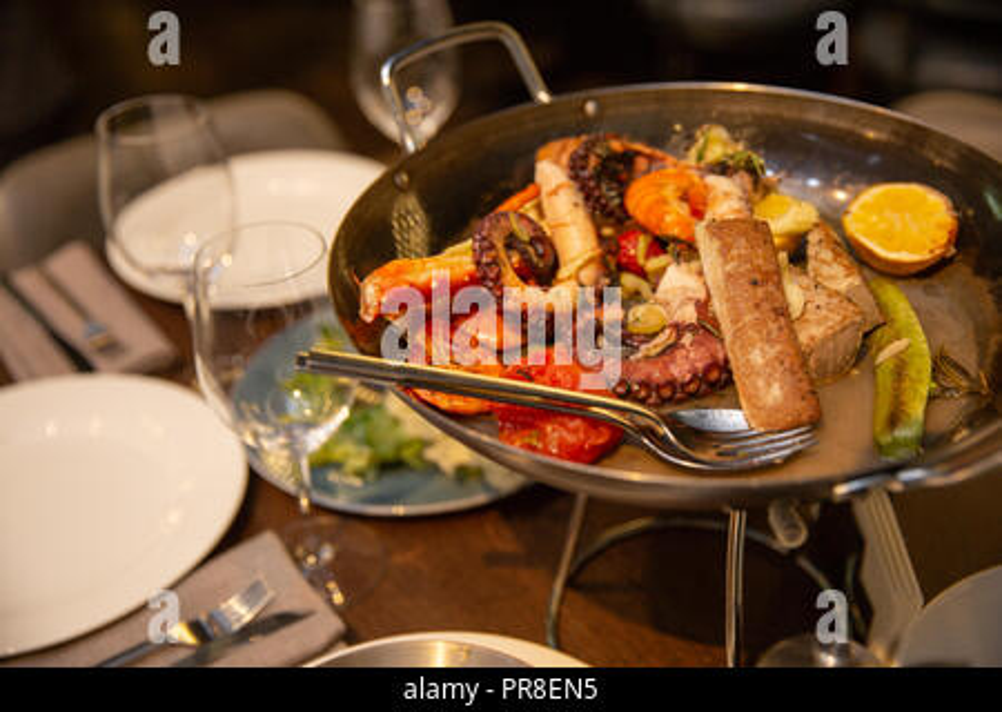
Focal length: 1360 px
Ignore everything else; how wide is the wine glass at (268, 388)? 7.6 cm
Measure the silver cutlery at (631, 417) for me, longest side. 22.7 cm
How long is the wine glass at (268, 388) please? 20.3 cm
